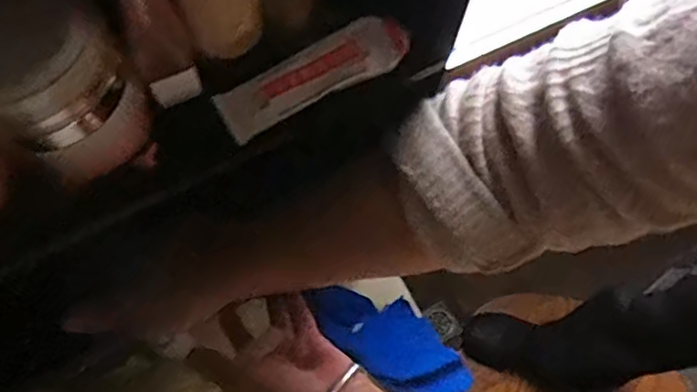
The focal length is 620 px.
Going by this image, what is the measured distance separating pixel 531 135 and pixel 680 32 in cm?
6.8

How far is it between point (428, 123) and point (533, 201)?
2.30 inches

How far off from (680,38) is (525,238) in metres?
0.11

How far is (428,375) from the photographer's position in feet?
2.60

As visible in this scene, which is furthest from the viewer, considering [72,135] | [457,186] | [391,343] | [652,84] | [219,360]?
[391,343]

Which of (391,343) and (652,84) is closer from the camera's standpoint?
(652,84)

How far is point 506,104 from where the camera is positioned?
0.26m

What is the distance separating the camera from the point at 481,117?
272mm

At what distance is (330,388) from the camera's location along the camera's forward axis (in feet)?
1.24

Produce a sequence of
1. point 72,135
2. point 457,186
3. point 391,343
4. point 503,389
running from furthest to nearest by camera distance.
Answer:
point 503,389
point 391,343
point 457,186
point 72,135

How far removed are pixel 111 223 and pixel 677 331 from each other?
653 mm

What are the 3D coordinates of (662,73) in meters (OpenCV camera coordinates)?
(0.105, -0.041, 0.207)

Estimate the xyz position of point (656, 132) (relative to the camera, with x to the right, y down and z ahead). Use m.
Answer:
(0.107, -0.022, 0.216)

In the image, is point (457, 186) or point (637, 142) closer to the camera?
point (637, 142)

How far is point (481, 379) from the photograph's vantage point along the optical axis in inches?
45.65

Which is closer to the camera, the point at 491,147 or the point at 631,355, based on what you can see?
the point at 491,147

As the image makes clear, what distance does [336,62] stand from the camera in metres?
0.29

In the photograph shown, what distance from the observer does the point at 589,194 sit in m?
0.25

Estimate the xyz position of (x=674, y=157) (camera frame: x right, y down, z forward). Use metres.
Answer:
(0.115, -0.013, 0.220)

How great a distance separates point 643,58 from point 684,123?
1.02 inches

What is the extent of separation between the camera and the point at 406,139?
0.955ft

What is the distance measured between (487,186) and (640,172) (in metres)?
0.07

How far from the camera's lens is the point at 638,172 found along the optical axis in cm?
23.2
